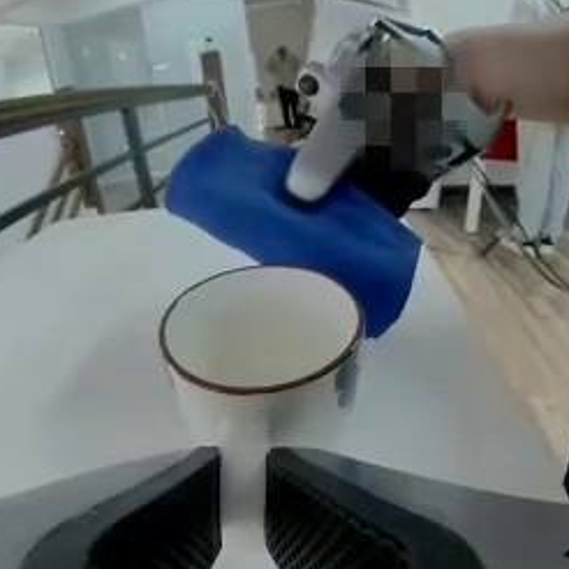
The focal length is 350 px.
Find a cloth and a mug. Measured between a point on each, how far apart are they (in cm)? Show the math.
Cloth: at (223, 190), depth ≈ 17.7 cm
Mug: at (260, 341), depth ≈ 13.7 cm
Difference across the image ≈ 7.2 cm
Depth difference = 17.7 - 13.7 = 4.0 cm
Total distance = √(difference across the image² + depth difference²) = √(7.2² + 4.0²) = 8.2 cm
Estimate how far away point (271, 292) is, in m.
0.142
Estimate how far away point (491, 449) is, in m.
0.157
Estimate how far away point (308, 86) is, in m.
0.247
